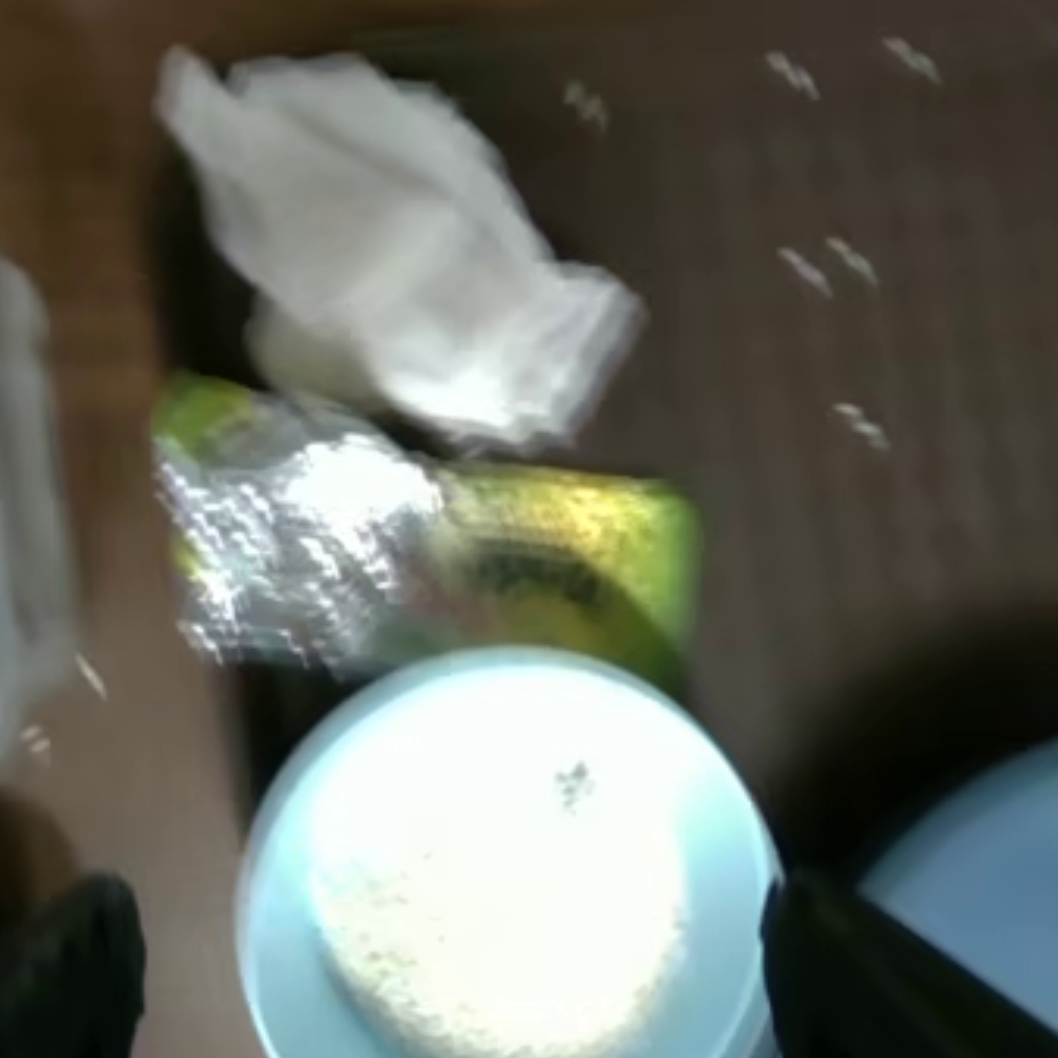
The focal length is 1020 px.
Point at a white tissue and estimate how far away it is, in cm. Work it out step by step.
Position in the image: (427, 317)
Edges: (254, 353), (482, 139)
Apparent size = √((482 − 254)² + (353 − 139)²) = 313 px
Actual size ≈ 7.6 cm
Depth = focal length × actual size / apparent size = 1020 × 7.6 / 313 = 24.8 cm
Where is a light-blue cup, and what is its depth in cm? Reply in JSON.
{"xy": [518, 693], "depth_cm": 23.0}
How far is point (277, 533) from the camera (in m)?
0.248
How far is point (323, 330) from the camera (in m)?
0.243
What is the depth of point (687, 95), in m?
0.274
